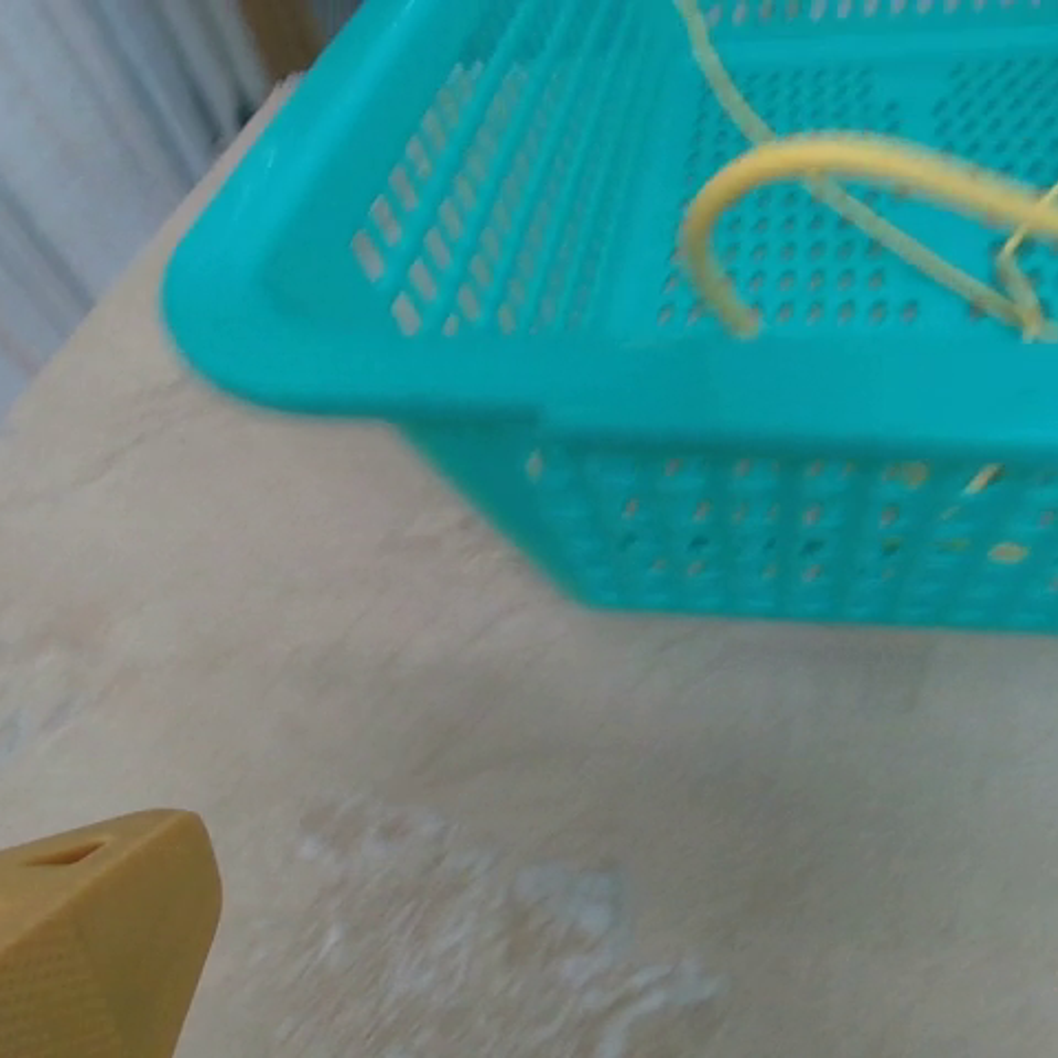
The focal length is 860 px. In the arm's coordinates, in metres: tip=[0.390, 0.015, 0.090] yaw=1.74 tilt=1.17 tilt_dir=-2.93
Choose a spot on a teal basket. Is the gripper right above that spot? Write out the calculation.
Teal basket: pixel (437, 252)
Where the gripper would land: (676, 994)
Error right in the picture ≈ -0.041 m
Error up in the picture ≈ 0.123 m
Picture right, in the arm's axes = (cos(yaw), sin(yaw)) = (cos(1.74), sin(1.74)) = (-0.168, 0.986)
Picture up, in the arm's axes = (-sin(yaw), cos(yaw)) = (-0.986, -0.168)
Move = error right * picture right + error up * picture up = -0.041 * (-0.168, 0.986) + 0.123 * (-0.986, -0.168) = (-0.114, -0.061) m
Goal = tip + move = (0.390, 0.015) + (-0.114, -0.061) = (0.276, -0.046) m
Distance to move = sqrt((-0.114)^2 + (-0.061)^2) = 0.129 m
Lined up (within 0.02 m)? 0.129 >= 0.02, so no
